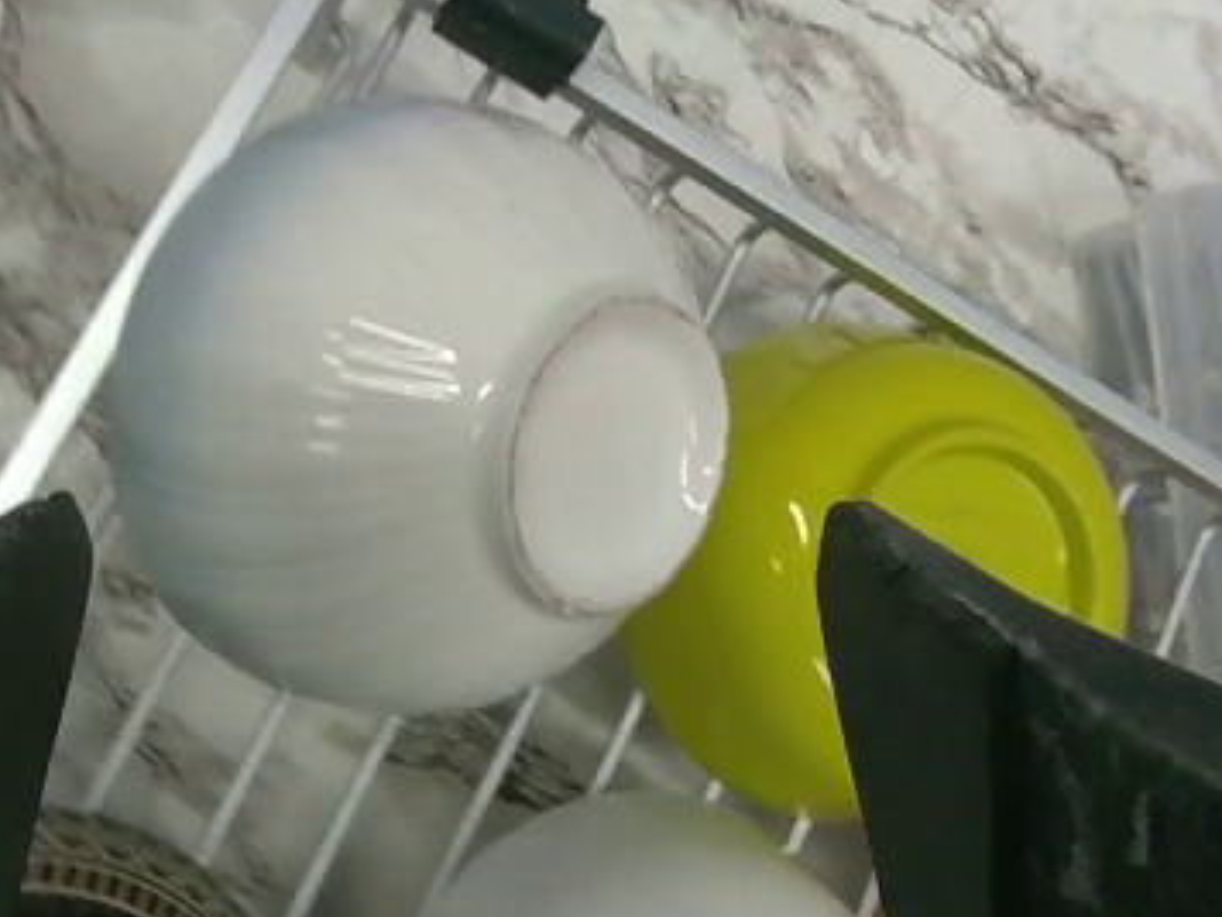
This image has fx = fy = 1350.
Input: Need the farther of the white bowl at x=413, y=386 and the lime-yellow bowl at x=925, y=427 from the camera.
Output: lime-yellow bowl
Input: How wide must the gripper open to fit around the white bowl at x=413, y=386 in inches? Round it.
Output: 4
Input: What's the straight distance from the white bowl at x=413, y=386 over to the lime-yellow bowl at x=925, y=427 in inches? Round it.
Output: 5
